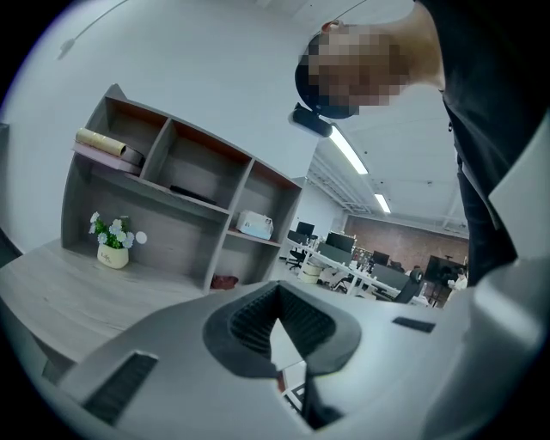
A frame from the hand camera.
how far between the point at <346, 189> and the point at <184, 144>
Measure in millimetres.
About 4107 millimetres.
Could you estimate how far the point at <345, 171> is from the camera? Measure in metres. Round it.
About 2.88 metres.
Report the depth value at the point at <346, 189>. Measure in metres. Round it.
About 3.57 metres.
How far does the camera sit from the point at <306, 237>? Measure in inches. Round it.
About 120 inches.
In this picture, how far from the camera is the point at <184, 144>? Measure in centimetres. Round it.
About 39 centimetres.
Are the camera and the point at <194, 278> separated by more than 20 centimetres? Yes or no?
Yes.
